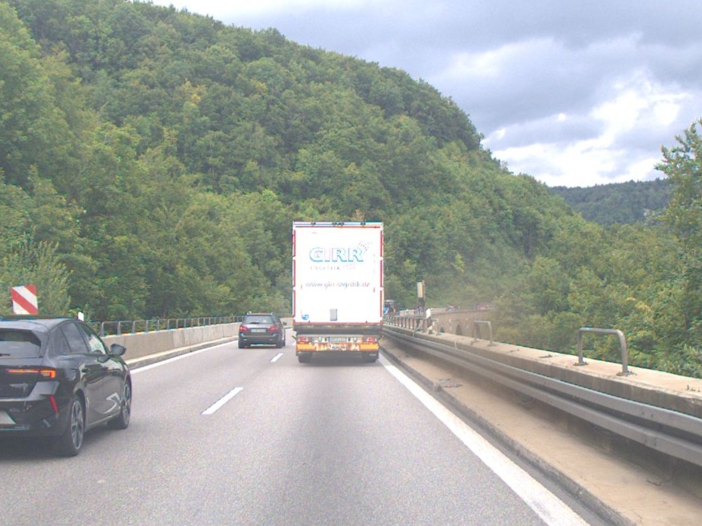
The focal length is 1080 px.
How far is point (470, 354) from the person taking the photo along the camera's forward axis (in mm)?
21149

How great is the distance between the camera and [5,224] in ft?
146

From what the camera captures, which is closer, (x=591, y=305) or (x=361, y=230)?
(x=361, y=230)

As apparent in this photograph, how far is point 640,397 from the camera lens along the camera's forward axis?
9225mm

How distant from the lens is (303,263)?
2954 centimetres

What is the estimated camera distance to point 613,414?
9.92 metres

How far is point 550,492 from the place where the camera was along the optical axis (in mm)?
9422

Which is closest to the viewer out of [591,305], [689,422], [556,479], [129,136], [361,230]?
[689,422]

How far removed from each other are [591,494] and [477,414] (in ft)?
22.6

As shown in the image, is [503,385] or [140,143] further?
[140,143]

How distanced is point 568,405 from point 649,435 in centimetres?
300

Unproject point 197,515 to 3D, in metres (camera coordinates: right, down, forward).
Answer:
(-1.20, 1.89, 8.41)

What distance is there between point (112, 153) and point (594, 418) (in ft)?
165

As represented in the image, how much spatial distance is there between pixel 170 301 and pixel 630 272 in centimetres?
4376

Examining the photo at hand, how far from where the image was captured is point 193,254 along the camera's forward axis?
76.9 metres

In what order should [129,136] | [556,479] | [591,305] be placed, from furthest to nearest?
[129,136]
[591,305]
[556,479]

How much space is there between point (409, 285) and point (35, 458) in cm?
2032

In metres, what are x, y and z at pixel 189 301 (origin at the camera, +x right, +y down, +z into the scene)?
(-11.11, 2.49, 74.28)

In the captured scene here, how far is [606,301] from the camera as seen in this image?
32684 mm

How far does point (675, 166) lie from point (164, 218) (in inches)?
1930

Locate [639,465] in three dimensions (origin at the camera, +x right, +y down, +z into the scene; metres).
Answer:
(2.54, 1.70, 9.45)

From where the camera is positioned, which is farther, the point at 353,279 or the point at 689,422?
the point at 353,279

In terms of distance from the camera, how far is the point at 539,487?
9629mm
